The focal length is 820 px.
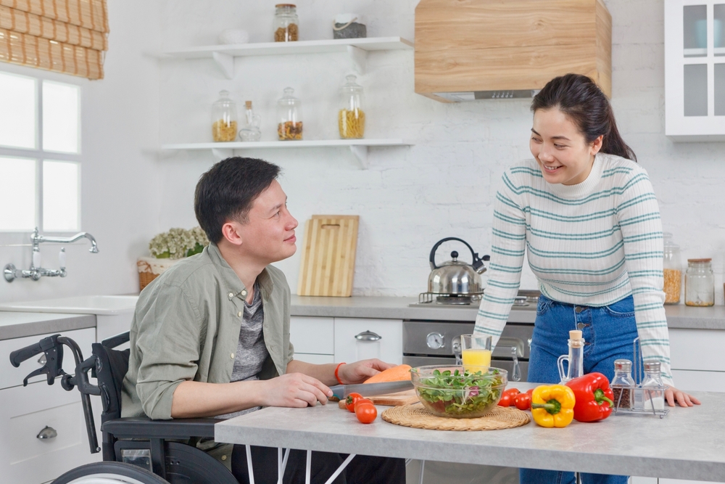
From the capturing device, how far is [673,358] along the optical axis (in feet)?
9.82

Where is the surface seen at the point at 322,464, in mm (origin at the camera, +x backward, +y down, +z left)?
(-1909, 517, 92)

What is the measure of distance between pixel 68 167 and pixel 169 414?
2351 millimetres

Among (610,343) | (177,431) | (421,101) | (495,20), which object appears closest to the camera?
(177,431)

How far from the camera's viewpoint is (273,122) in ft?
13.8

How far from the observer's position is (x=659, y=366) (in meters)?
1.65

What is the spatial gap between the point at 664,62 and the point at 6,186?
111 inches

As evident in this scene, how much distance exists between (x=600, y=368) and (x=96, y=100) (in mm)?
2774

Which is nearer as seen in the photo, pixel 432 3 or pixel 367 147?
pixel 432 3

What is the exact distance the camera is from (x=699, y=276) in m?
3.38

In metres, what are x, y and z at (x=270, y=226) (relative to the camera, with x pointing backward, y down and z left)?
(-2.05, -0.04, 0.23)

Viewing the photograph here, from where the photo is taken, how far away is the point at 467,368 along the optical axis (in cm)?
169

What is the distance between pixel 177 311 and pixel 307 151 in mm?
2347

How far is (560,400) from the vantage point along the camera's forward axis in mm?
1539

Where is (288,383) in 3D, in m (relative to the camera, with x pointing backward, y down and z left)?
(-1.78, 0.31, 0.16)

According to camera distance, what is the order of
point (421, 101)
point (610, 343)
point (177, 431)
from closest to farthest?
1. point (177, 431)
2. point (610, 343)
3. point (421, 101)

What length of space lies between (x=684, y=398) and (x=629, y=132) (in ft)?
6.91

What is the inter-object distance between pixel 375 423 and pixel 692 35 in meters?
2.34

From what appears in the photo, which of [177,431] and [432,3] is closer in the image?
[177,431]

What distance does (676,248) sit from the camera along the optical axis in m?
3.54

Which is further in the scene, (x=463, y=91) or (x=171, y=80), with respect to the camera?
(x=171, y=80)

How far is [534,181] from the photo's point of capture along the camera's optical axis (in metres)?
2.20

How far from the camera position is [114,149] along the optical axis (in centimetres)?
404
